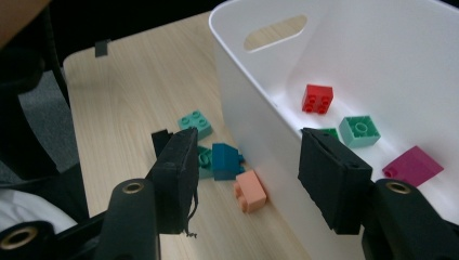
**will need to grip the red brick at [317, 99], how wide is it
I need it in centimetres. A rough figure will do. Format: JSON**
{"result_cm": 3}

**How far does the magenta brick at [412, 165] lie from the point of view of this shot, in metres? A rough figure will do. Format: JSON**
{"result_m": 0.24}

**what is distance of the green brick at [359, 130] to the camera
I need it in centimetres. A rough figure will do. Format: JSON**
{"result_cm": 28}

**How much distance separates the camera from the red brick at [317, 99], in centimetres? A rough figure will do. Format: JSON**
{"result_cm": 29}

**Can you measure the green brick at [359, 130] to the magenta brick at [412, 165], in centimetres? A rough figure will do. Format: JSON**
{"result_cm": 6}

